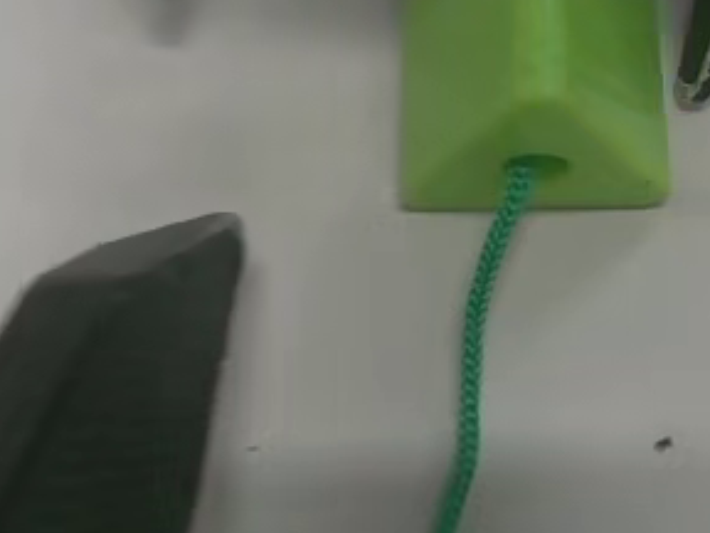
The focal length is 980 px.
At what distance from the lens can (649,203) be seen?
4.45 inches

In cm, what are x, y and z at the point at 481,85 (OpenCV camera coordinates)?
(1.3, -1.9, 10.1)

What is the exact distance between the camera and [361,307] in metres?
0.116

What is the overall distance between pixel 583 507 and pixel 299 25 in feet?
0.237

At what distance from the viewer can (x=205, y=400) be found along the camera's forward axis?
91 millimetres

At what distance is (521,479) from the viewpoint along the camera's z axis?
10.7 centimetres

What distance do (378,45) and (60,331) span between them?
71mm

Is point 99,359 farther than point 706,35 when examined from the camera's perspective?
No

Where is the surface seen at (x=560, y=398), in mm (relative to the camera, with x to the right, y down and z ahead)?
(23, 15, 110)

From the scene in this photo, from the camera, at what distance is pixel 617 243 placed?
0.115 meters

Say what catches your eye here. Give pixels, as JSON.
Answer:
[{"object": "thin green cord", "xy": [467, 430]}]

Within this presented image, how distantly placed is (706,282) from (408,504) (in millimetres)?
43

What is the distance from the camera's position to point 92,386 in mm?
71

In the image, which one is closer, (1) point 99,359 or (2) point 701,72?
(1) point 99,359

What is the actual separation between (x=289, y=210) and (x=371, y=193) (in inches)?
0.40

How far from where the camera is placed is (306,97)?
0.420 ft

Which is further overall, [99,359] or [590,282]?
[590,282]

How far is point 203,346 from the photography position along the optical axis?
9.1 cm
